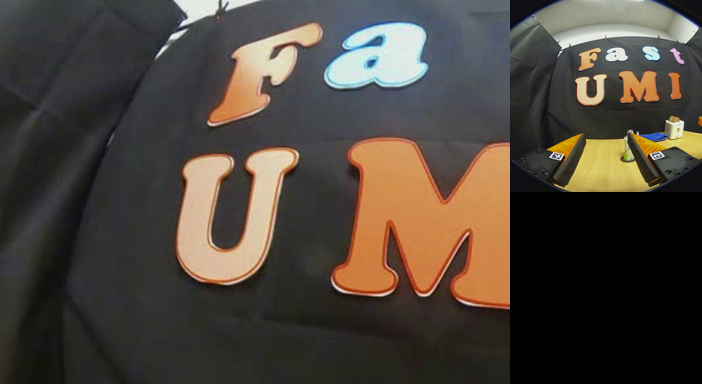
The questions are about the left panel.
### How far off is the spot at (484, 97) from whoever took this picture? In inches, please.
27.0 inches

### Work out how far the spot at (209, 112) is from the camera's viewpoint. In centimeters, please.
105.6 centimeters

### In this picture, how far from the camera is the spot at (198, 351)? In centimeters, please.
81.0 centimeters

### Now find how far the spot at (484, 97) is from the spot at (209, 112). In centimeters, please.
64.3 centimeters

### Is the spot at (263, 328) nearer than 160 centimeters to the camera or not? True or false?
true

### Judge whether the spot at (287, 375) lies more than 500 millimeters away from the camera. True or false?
true

